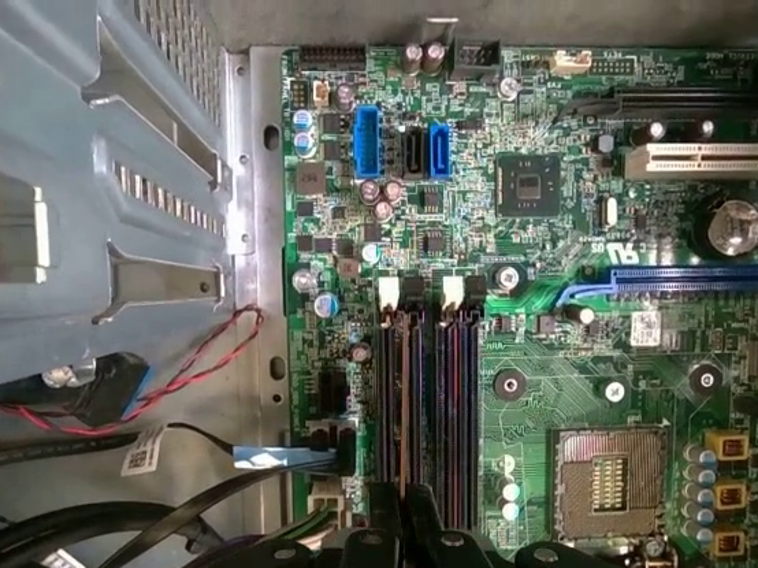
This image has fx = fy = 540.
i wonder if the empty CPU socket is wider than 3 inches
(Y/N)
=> N.
